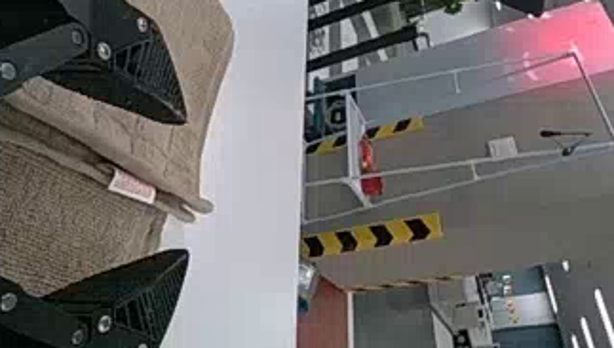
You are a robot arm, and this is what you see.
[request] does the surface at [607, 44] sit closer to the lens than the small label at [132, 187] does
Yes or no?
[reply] No
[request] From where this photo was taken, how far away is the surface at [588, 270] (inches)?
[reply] 287.9
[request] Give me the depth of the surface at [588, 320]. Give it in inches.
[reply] 302.4
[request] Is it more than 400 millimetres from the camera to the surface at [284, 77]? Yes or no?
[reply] Yes
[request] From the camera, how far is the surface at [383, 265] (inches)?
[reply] 93.2
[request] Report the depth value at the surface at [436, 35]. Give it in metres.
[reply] 9.451
